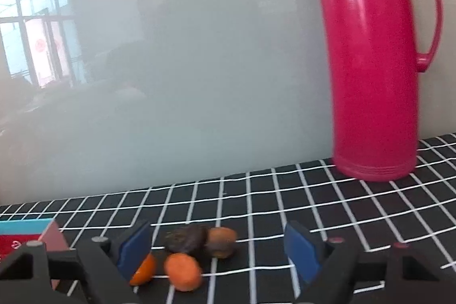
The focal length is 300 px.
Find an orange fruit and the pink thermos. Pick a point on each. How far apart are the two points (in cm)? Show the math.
Orange fruit: pixel (182, 271), depth ≈ 25.0 cm
Pink thermos: pixel (372, 43), depth ≈ 30.2 cm
Gap in the image plane ≈ 31.8 cm
Depth gap = 30.2 − 25.0 = 5.2 cm
Total distance = √(gap in the image plane² + depth gap²) = √(31.8² + 5.2²) = 32.2 cm
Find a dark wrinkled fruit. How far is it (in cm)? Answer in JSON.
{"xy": [188, 239], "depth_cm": 28.8}
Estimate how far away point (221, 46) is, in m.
0.415
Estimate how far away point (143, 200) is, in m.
0.430
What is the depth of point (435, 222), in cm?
25.6
